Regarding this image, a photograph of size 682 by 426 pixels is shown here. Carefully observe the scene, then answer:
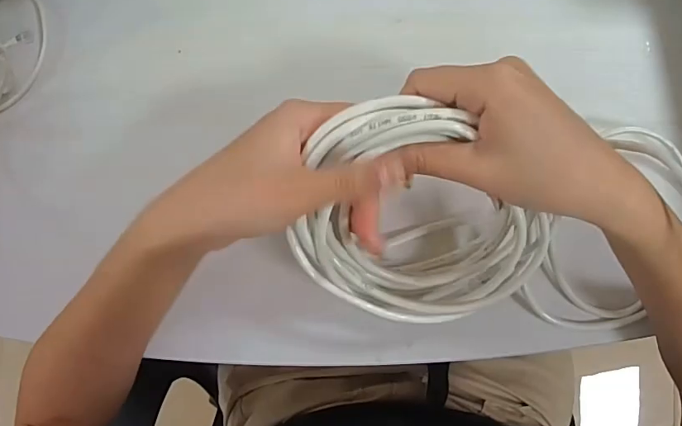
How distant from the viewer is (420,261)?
319 millimetres

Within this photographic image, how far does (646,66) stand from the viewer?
336 millimetres

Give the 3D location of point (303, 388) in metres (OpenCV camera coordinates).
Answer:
(-0.038, 0.173, 0.476)

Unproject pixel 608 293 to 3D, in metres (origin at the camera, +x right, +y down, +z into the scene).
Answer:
(0.183, 0.059, 0.313)

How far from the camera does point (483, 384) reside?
0.489m

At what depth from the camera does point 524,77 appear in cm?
21.9

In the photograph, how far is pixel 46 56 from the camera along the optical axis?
35.6 cm

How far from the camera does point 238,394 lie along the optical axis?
0.517 metres

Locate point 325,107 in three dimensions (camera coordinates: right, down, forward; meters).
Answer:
(-0.008, -0.052, 0.245)

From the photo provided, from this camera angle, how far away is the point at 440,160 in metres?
0.233

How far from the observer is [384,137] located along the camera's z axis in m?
0.233

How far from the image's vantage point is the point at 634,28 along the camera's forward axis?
33.8 centimetres

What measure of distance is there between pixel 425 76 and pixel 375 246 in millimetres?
88
